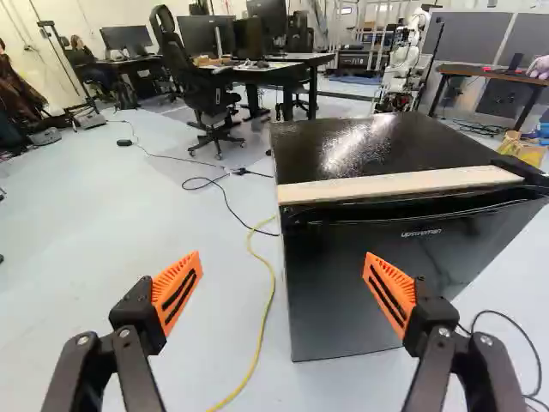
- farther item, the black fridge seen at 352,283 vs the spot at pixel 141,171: The spot at pixel 141,171.
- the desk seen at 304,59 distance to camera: 1.63 m.
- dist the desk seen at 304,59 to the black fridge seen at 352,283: 1.84 m.
